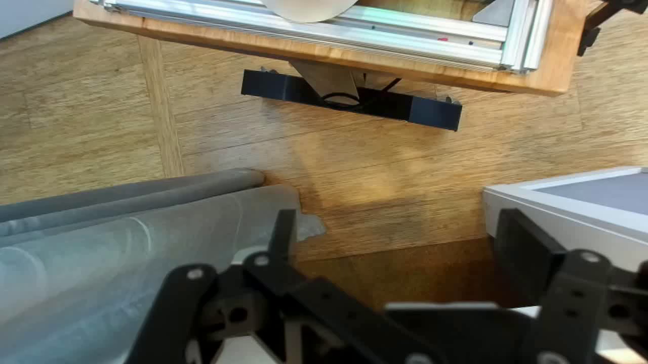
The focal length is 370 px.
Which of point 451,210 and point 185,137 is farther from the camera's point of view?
point 185,137

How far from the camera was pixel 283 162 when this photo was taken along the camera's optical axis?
3.738 ft

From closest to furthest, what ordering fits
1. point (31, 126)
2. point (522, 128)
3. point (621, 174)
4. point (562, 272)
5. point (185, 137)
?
point (562, 272)
point (621, 174)
point (522, 128)
point (185, 137)
point (31, 126)

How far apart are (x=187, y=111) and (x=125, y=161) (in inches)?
10.73

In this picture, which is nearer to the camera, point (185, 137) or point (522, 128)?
point (522, 128)

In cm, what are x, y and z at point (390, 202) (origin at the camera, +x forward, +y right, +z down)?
(109.5, 18.9, 5.2)

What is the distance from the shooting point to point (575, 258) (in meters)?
0.12

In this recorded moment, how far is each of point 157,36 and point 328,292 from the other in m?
0.48

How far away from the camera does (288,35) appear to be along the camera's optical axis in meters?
0.41

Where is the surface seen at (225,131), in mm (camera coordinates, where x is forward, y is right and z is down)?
(1162, -316, -167)

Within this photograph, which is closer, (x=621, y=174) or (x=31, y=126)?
(x=621, y=174)

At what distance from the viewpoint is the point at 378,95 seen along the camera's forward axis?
1002mm

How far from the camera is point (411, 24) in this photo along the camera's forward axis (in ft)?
1.27

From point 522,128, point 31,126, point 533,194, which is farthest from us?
point 31,126

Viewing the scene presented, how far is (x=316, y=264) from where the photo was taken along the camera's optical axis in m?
1.15

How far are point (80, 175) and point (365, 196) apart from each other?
0.96 m

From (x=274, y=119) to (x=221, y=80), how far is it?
0.678 ft

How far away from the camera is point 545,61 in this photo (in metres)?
0.39

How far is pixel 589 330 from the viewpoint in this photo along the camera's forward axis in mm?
80

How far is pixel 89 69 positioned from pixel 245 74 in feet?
1.88

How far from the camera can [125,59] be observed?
1197 mm

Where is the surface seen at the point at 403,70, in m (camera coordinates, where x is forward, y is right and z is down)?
(0.412, 0.085, -0.128)

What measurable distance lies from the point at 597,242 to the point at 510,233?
49.2 centimetres
